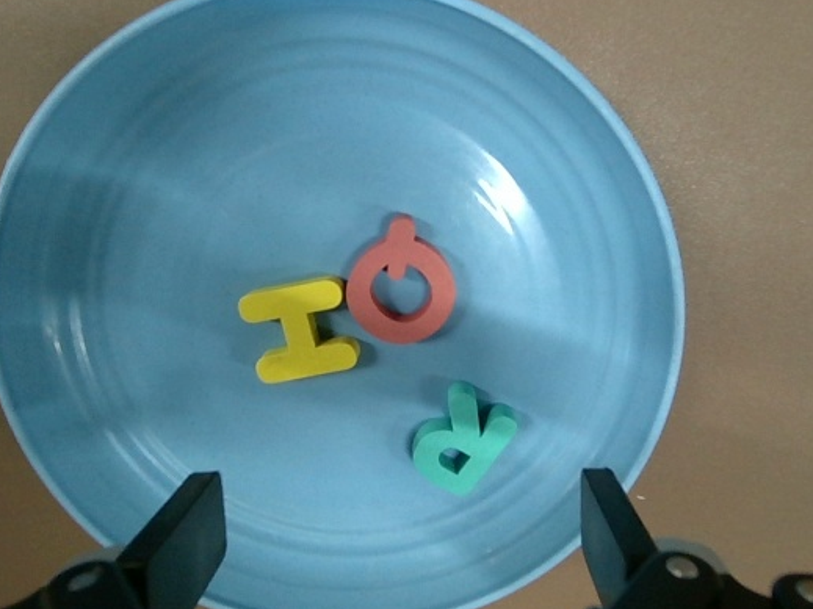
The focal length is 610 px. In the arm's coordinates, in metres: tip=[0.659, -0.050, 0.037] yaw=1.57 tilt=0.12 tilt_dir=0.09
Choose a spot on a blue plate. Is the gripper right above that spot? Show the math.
Blue plate: pixel (240, 141)
Where the gripper would land: (408, 412)
Offset right in the image ~ -0.047 m
Offset up in the image ~ 0.088 m
Image right, in the arm's axes = (cos(yaw), sin(yaw)) = (cos(1.57), sin(1.57)) = (0.001, 1.000)
Image up, in the arm's axes = (-sin(yaw), cos(yaw)) = (-1.000, 0.001)
Move = offset right * image right + offset up * image up = -0.047 * (0.001, 1.000) + 0.088 * (-1.000, 0.001) = (-0.088, -0.047) m
Goal = tip + move = (0.659, -0.050) + (-0.088, -0.047) = (0.571, -0.097) m
Length of the move = sqrt((-0.088)**2 + (-0.047)**2) = 0.100 m
Lined up (within 0.02 m)? 0.100 >= 0.02, so no
